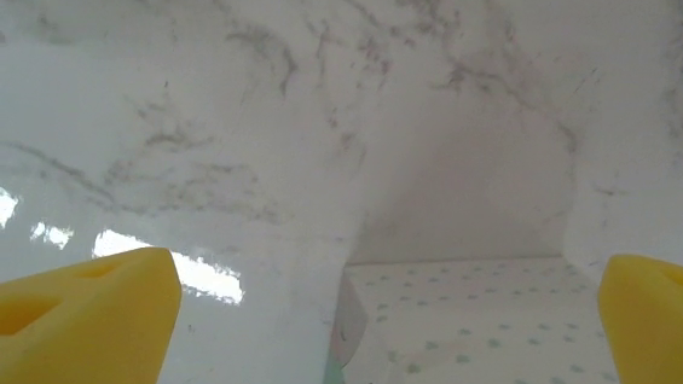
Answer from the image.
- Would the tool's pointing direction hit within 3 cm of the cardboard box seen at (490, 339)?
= No.
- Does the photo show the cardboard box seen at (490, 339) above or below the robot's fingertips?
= Below.
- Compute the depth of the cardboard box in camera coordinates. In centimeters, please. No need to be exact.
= 15
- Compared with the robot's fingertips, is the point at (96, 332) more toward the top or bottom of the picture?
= Bottom.
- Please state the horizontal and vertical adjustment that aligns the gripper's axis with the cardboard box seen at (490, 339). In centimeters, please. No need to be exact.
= 3 right, 6 down
